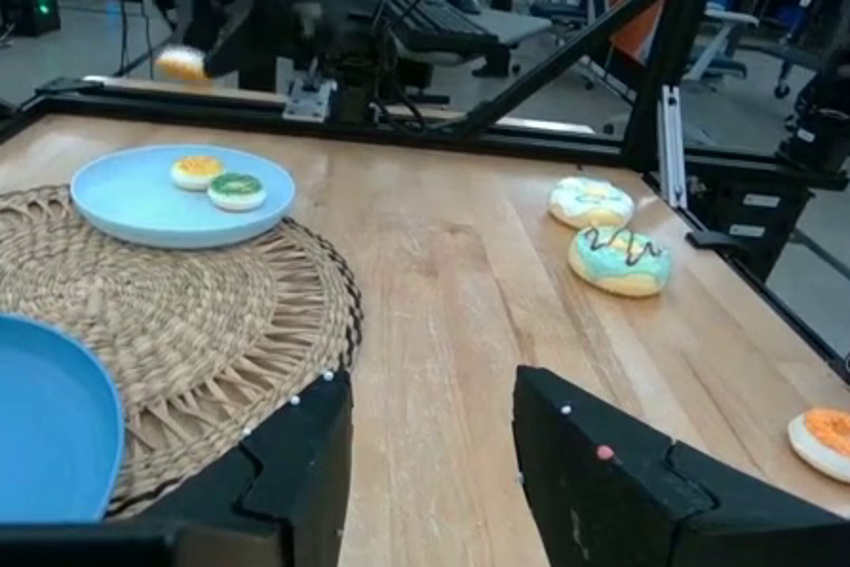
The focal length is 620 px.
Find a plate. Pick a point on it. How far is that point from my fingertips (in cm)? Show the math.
Where the fingertips would meet: pixel (427, 384), depth ≈ 11.0 cm
Plate: pixel (147, 206), depth ≈ 51.7 cm
Forward = object depth - fingertip depth = 51.7 - 11.0 = 40.7 cm
Right of the fingertips ≈ -19.7 cm
Down from the fingertips ≈ -7.8 cm
Total distance = √(forward² + right² + down²) = √(40.7² + (-19.7)² + (-7.8)²) = 45.9 cm
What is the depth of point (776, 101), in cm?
381.2
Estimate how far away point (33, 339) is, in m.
0.32
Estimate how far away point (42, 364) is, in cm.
31.3
